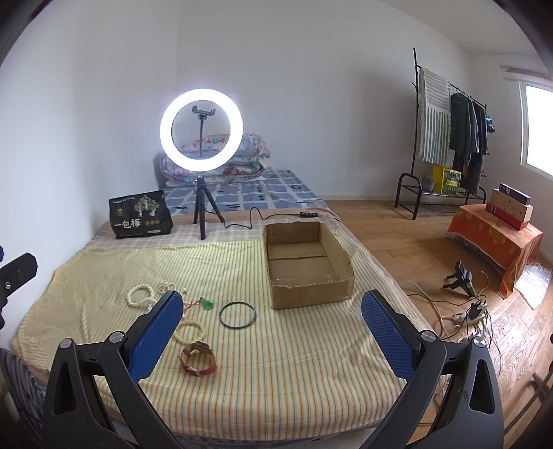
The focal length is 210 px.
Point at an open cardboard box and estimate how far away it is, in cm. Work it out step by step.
Location: (306, 264)
Endpoints: (267, 268), (349, 257)
Apparent size = sqrt((349 - 267)^2 + (268 - 257)^2) = 83 px
Real size ≈ 18.9 cm
Distance = focal length * real size / apparent size = 210 * 18.9 / 83 = 47.8 cm
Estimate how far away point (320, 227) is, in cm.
58.0
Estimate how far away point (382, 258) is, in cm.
108.3
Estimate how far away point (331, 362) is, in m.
0.271
